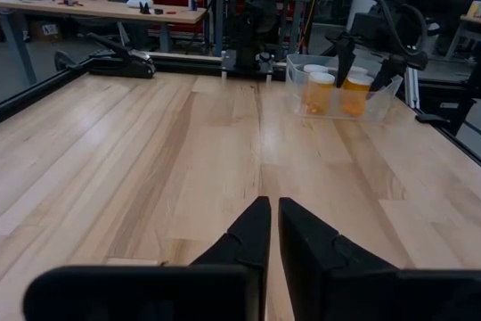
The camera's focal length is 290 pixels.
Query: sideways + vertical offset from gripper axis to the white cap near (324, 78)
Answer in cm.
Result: right 11.5; up 2.2
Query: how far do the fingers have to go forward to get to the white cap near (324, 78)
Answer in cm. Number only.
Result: 43.3
